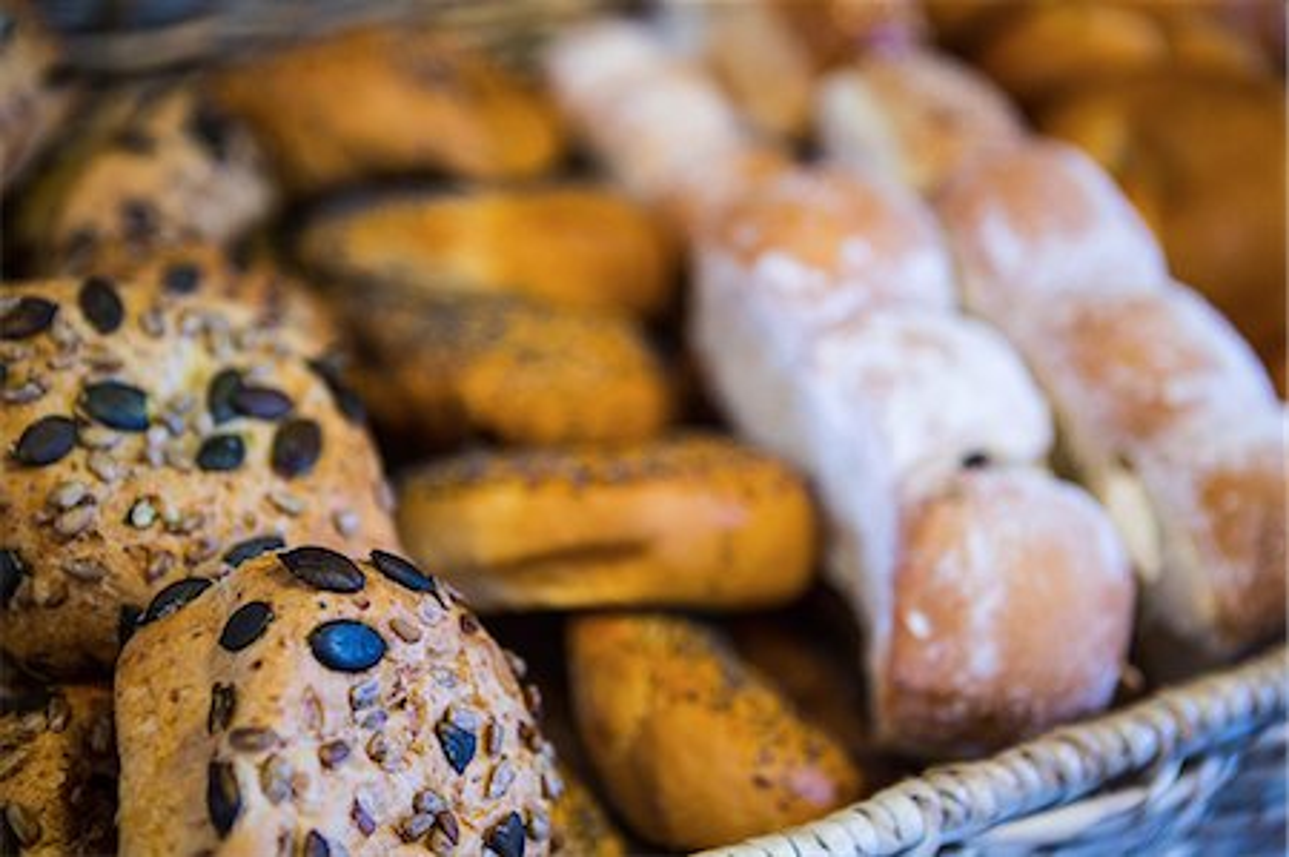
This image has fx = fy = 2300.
How long is it, the round bread roll near (614,525)? (in cm) Round it. 9 cm
What gripper opening do I need for the powdered sugar dusted pastry near (1001,614)? (in cm) Round it. 6 cm
Let me know the depth of the dark seed on crust near (325,568). (in cm) Round it. 38 cm
